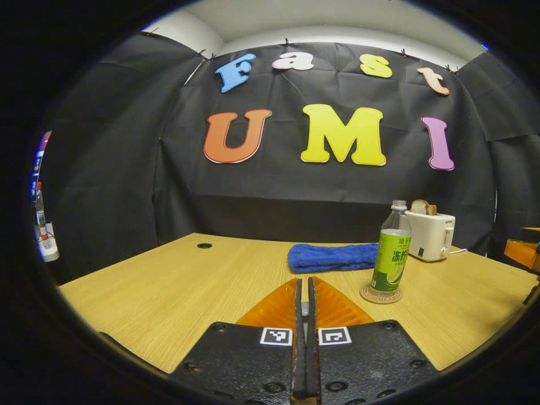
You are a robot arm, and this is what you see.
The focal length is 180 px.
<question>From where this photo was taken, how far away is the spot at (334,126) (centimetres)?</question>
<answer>59.6</answer>
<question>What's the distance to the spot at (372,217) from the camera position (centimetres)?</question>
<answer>56.6</answer>
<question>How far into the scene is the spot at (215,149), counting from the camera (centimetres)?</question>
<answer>71.7</answer>
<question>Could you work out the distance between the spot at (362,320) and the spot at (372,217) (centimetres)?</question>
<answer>58.7</answer>
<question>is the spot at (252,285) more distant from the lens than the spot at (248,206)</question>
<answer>No</answer>
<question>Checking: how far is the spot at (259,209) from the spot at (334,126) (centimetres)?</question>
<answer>45.8</answer>
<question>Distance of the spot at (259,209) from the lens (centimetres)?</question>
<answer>65.9</answer>
